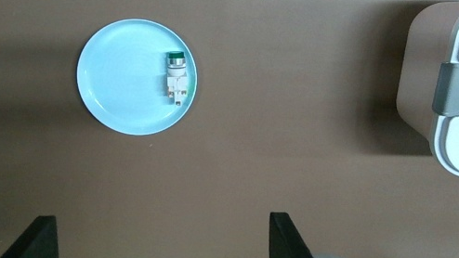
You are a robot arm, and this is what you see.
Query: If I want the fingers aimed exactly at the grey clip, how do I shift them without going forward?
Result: 12.9 in to the right, 1.5 in up
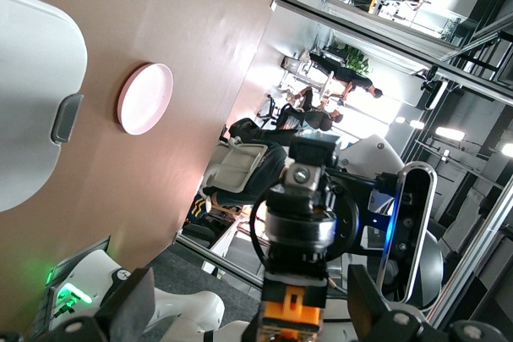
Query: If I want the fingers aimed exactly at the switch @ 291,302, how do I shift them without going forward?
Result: 0.9 in to the right, 1.7 in down
